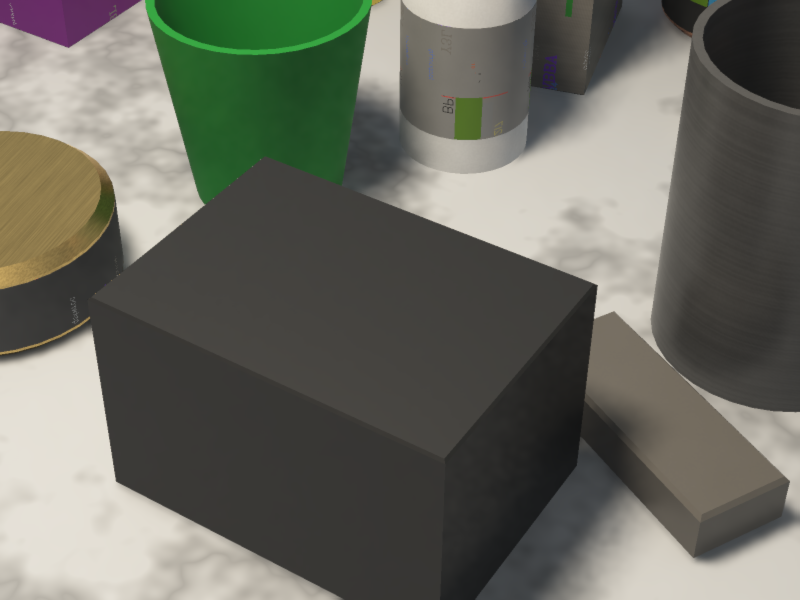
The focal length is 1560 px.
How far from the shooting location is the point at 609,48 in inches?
25.50

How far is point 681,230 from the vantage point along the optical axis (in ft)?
1.54

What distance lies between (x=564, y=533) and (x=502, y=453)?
0.06m

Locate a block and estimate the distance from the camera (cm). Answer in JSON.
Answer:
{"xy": [673, 444], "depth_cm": 44.7}

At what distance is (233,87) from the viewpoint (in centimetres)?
50.6

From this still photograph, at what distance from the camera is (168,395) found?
1.366 ft

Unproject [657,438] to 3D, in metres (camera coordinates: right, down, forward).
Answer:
(0.074, 0.040, 0.449)

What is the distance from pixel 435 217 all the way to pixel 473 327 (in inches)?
6.22

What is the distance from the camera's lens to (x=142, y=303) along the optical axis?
41.0 centimetres

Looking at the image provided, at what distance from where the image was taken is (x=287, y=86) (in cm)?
50.7

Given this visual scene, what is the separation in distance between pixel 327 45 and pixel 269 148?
43 mm

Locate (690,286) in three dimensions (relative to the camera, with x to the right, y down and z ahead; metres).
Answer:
(0.088, -0.004, 0.475)

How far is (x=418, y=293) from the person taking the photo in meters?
0.41

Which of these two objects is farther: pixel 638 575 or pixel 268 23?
pixel 268 23

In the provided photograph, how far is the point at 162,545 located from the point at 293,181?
11.0 cm

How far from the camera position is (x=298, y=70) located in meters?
0.50

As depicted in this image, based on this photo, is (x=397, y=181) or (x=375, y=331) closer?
(x=375, y=331)
